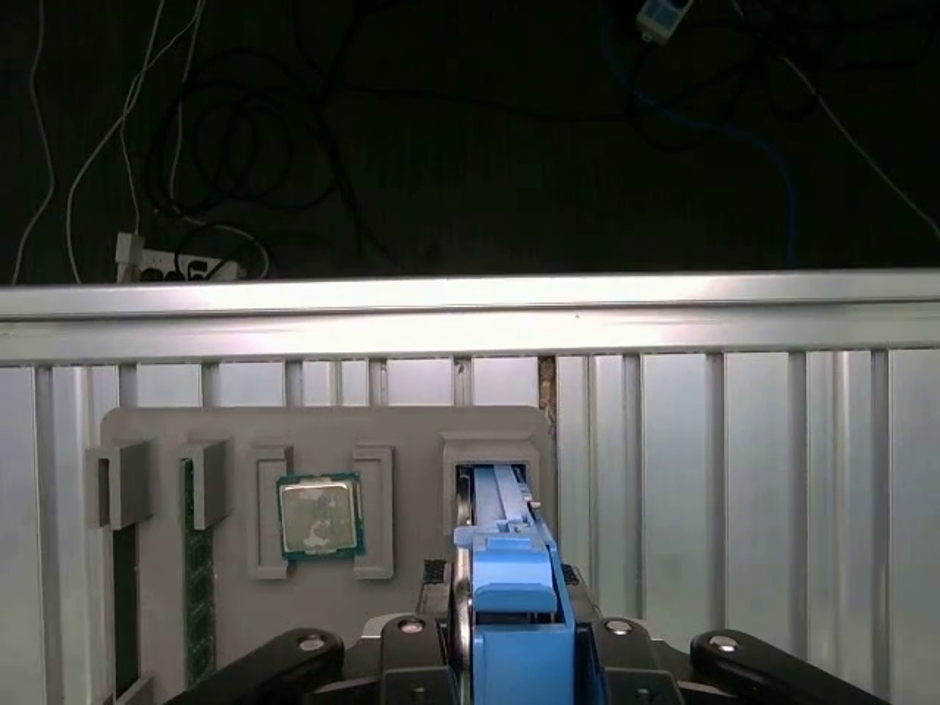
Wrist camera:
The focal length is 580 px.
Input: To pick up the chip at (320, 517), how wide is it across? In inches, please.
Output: My estimate is 1.4 in.
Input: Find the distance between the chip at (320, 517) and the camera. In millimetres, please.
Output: Close to 256 mm.
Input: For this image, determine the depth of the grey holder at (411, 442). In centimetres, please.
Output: I'd estimate 26.8 cm.
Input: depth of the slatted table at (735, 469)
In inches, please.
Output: Close to 10.9 in.
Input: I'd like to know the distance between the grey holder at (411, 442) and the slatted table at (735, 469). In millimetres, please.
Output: Close to 155 mm.
